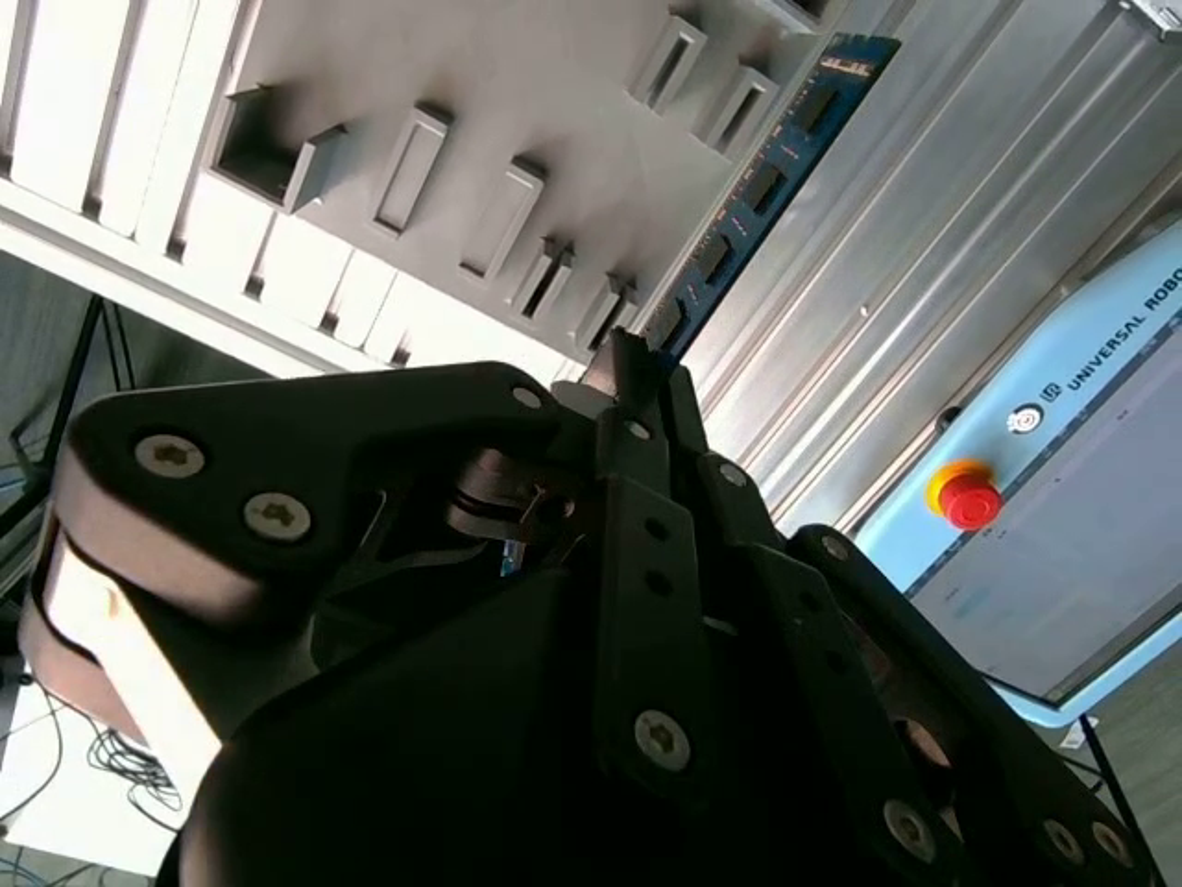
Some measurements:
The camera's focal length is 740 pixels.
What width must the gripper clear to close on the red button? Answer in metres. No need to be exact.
0.03 metres.

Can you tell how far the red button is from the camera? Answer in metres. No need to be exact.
0.38 metres.

